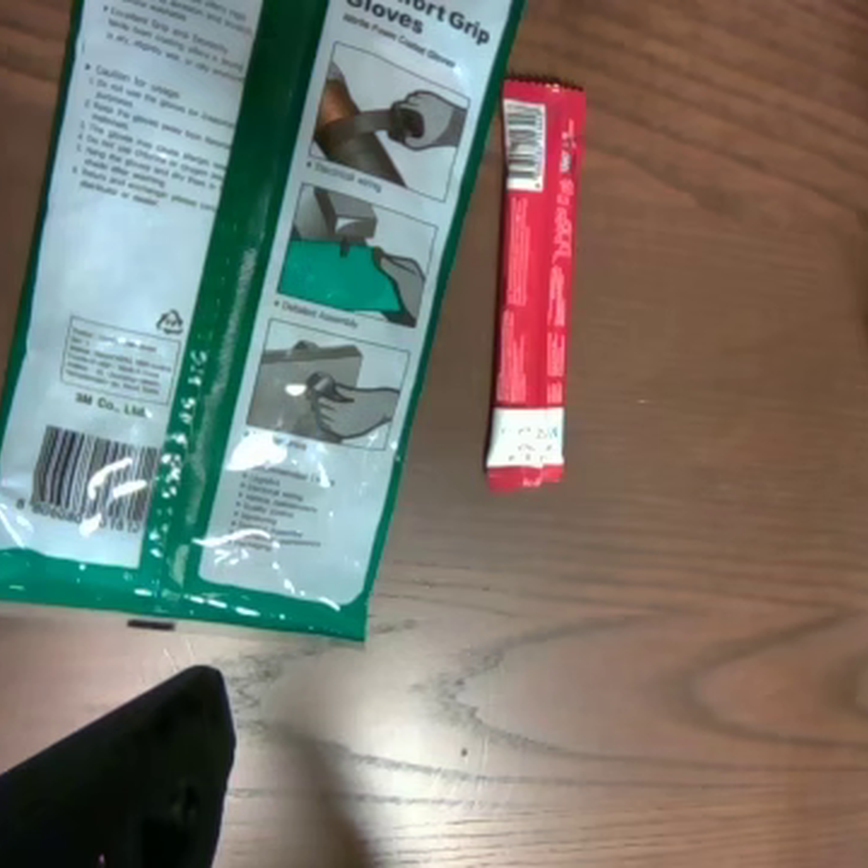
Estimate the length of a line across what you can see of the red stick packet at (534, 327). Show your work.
True size ≈ 15.5 cm
Endpoints: (528, 484), (545, 82)
Size in pixels = sqrt((545 - 528)^2 + (484 - 82)^2) = 402 px
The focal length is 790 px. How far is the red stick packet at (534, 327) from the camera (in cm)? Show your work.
Distance = focal length * true size / size in pixels = 790 * 15.5 / 402 = 30.5 cm
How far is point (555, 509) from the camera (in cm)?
33.5
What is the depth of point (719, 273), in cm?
33.5
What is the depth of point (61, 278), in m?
0.253
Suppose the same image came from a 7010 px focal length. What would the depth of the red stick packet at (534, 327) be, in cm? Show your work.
Distance = focal length * true size / size in pixels = 7010 * 15.5 / 402 = 270.3 cm
